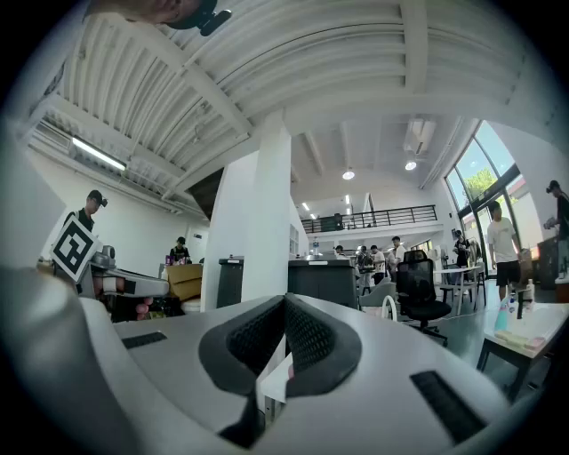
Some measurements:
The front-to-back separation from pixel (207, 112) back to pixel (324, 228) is 4.855 m.
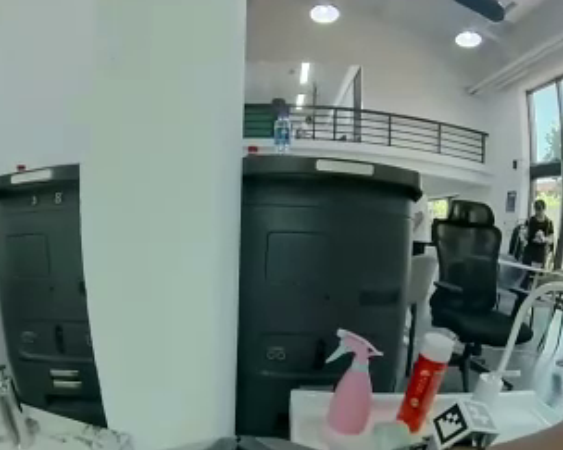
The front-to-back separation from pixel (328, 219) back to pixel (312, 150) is 5.045 m.
